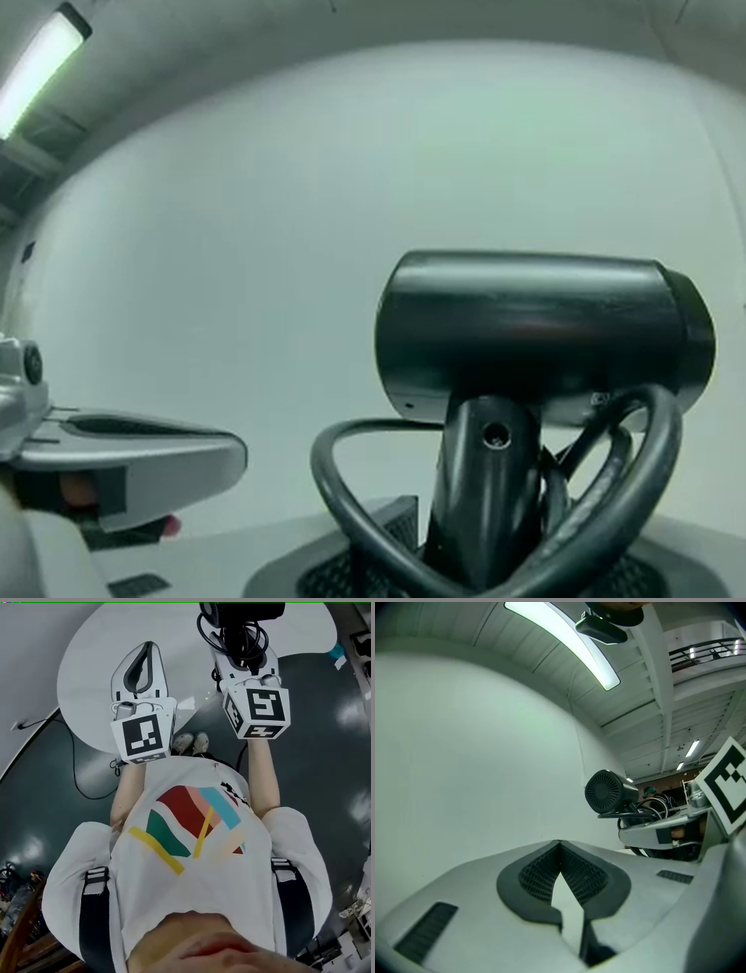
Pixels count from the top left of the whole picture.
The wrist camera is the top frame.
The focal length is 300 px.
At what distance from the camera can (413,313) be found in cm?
10.4

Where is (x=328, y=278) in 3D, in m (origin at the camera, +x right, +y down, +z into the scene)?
(-0.097, -0.044, 0.693)

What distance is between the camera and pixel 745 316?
0.35m

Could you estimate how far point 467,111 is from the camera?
72.3cm

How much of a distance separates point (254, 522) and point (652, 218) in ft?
3.81

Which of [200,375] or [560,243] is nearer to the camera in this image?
[560,243]

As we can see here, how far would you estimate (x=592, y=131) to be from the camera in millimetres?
604

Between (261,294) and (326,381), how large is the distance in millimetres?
262

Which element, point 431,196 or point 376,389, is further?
point 431,196

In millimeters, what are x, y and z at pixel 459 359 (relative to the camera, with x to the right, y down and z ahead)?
(28, 20, 96)

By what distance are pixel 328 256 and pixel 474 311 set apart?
25.03 inches

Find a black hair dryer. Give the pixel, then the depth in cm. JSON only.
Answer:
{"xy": [545, 333], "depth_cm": 8.3}

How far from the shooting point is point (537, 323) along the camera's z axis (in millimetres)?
85

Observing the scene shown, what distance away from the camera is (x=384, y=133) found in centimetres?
77.0

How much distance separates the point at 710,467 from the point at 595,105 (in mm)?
972

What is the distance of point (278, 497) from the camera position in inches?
23.86

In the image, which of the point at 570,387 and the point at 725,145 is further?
the point at 725,145

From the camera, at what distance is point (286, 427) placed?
63.9 centimetres
